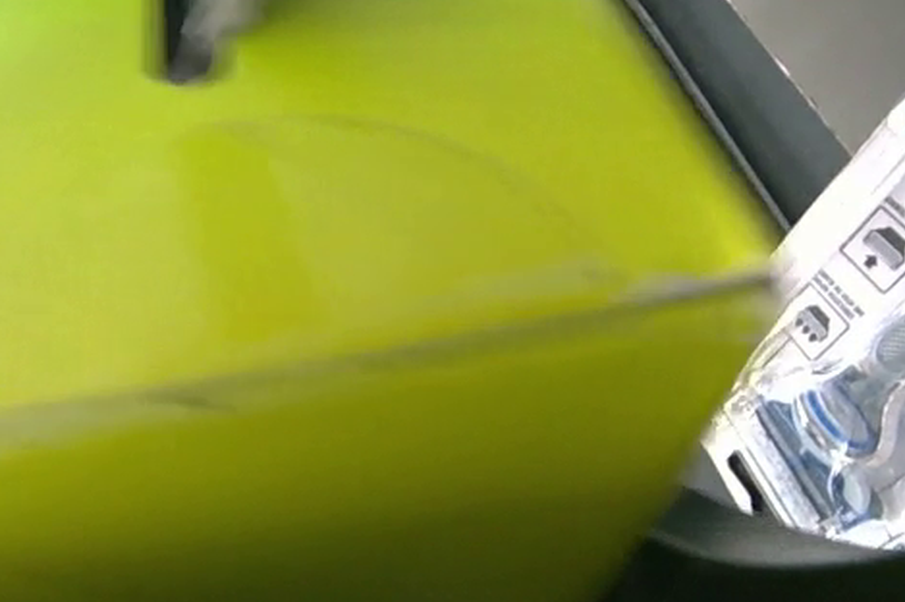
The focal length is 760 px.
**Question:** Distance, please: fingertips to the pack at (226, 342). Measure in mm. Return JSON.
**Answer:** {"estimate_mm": 104}

